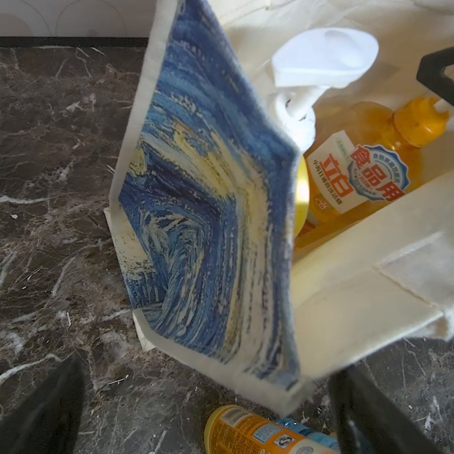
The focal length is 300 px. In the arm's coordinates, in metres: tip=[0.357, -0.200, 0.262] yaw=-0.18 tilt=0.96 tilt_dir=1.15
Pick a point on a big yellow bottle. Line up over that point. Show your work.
Big yellow bottle: at (250, 445)
Spot straight below the gripper: (129, 364)
Error right in the image: about 0.084 m
Error up in the image: about -0.051 m
Image right, in the arm's axes = (cos(yaw), sin(yaw)) = (cos(-0.18), sin(-0.18)) = (0.984, -0.179)
Image up, in the arm's axes = (-sin(yaw), cos(yaw)) = (0.179, 0.984)
Move = error right * image right + error up * image up = 0.084 * (0.984, -0.179) + (-0.051) * (0.179, 0.984) = (0.074, -0.065) m
New position = tip + move = (0.357, -0.200) + (0.074, -0.065) = (0.431, -0.265) m
Length of the move = sqrt(0.074^2 + (-0.065)^2) = 0.098 m
Already lined up (within 0.02 m)? 0.098 >= 0.02, so no
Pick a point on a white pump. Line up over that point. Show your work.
White pump: at (328, 56)
Spot straight below the gripper: (129, 364)
Error right in the image: about 0.037 m
Error up in the image: about 0.101 m
Image right, in the arm's axes = (cos(yaw), sin(yaw)) = (cos(-0.18), sin(-0.18)) = (0.984, -0.179)
Image up, in the arm's axes = (-sin(yaw), cos(yaw)) = (0.179, 0.984)
Move = error right * image right + error up * image up = 0.037 * (0.984, -0.179) + 0.101 * (0.179, 0.984) = (0.054, 0.093) m
New position = tip + move = (0.357, -0.200) + (0.054, 0.093) = (0.411, -0.107) m
Length of the move = sqrt(0.054^2 + 0.093^2) = 0.108 m
Already lined up (within 0.02 m)? 0.108 >= 0.02, so no
